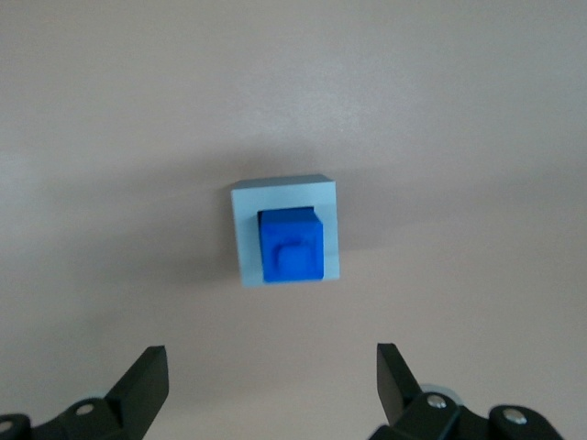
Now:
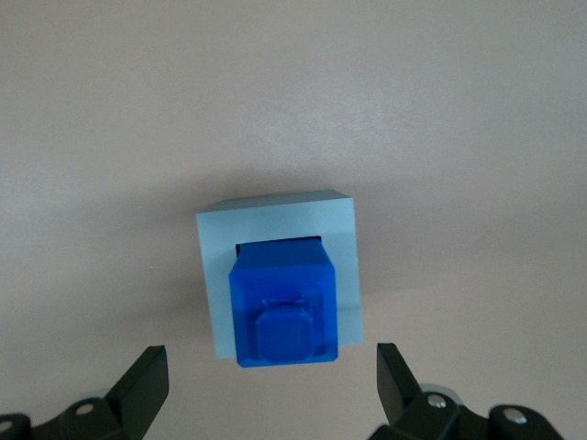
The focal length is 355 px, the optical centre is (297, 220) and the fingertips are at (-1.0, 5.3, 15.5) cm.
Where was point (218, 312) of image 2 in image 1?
[246, 255]
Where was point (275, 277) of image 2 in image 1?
[288, 228]
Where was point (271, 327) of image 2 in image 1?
[287, 256]
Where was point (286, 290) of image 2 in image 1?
[294, 236]
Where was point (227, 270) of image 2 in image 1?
[253, 227]
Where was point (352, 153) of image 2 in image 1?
[336, 148]
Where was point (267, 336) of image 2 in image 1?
[285, 261]
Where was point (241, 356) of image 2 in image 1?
[267, 274]
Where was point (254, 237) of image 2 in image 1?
[270, 206]
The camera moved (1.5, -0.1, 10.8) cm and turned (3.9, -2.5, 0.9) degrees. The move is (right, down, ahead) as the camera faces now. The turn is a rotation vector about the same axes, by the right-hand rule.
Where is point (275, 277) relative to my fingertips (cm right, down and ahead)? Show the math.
In image 1: (288, 228)
Lens distortion: small
Without the rotation = (288, 228) rotated by (-3.9, 2.5, -0.9) degrees = (304, 252)
Disparity in x = 304 − 275 = 29 px
Pixels from centre = 304 − 297 = 7 px
Depth = (focal length × move right − pixels from centre × move ahead) / disparity = (355 × 1.5 − 7 × 10.8) / 29 = (532.5 − 75.6) / 29 = 456.9 / 29 = 15.8 cm
Right of the camera = (x − centre x) × depth / focal length = (275 − 297) × 15.8 / 355 = -1.0 cm
Down from the camera = (y − centre y) × depth / focal length = (277 − 220) × 15.8 / 355 = 2.5 cm
Offset = (right, down, depth) − fingertips = (-1.0, 2.5, 15.8) − (-1.0, 5.3, 15.5) = (0.0, -2.8, 0.3) cm
Between the fingers? no
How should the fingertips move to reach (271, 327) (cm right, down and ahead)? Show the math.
In image 1: (287, 256)
Lens distortion: small
Without the rotation = (287, 256) rotated by (-3.9, 2.5, -0.9) degrees = (303, 281)
Disparity in y = 281 − 327 = -46 px
Pixels from centre = 281 − 220 = 61 px
Depth = (focal length × move down − pixels from centre × move ahead) / disparity = (355 × (-0.1) − 61 × 10.8) / (-46) = (-35.5 − 658.8) / (-46) = -694.3 / (-46) = 15.1 cm
Right of the camera = (x − centre x) × depth / focal length = (271 − 297) × 15.1 / 355 = -1.1 cm
Down from the camera = (y − centre y) × depth / focal length = (327 − 220) × 15.1 / 355 = 4.6 cm
Offset = (right, down, depth) − fingertips = (-1.1, 4.6, 15.1) − (-1.0, 5.3, 15.5) = (-0.1, -0.7, -0.4) cm
Between the fingers? yes
